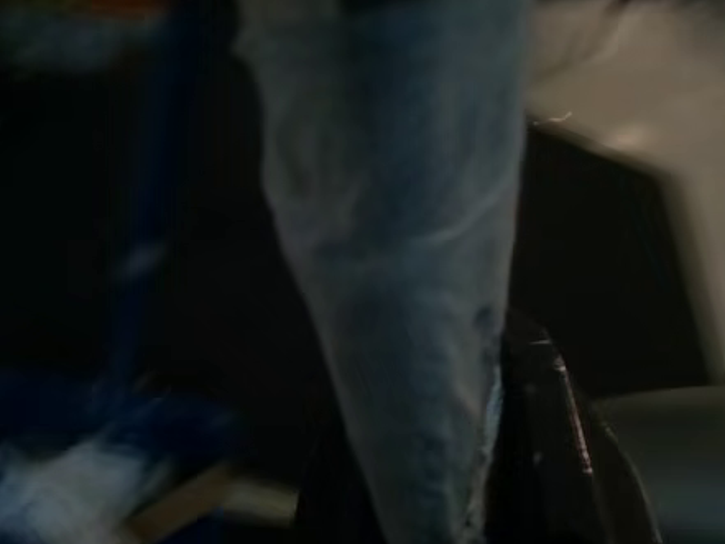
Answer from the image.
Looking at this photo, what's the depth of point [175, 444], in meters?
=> Somewhere near 0.765 meters.
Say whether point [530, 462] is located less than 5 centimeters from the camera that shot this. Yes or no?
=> no
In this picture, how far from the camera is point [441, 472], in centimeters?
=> I'd say 6.1 centimeters.
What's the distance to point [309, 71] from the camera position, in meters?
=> 0.060 meters.
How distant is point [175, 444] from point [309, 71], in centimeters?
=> Straight line: 76.3 centimeters.
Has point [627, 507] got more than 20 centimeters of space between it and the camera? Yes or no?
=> no
